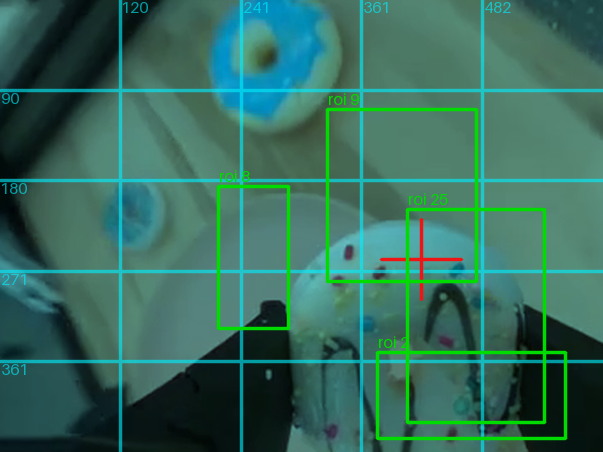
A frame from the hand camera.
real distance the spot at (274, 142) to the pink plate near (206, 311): 10.3 centimetres
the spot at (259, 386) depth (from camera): 7.6 centimetres
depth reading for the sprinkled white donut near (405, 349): 8.9 centimetres
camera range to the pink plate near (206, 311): 30.6 centimetres
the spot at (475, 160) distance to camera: 25.4 centimetres
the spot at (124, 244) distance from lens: 34.6 centimetres
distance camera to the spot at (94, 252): 37.6 centimetres
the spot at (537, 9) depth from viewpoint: 25.0 centimetres
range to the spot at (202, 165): 34.0 centimetres
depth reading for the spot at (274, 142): 31.5 centimetres
